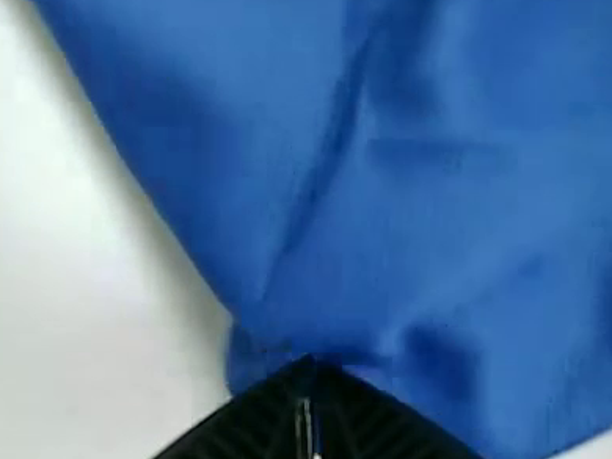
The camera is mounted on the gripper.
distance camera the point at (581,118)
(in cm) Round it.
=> 14 cm
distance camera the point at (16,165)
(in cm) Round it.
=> 16 cm
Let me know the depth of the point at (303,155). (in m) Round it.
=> 0.15 m
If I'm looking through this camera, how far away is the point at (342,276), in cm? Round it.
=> 14 cm
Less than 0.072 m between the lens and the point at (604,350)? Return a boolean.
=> false
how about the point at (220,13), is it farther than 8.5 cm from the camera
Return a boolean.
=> true
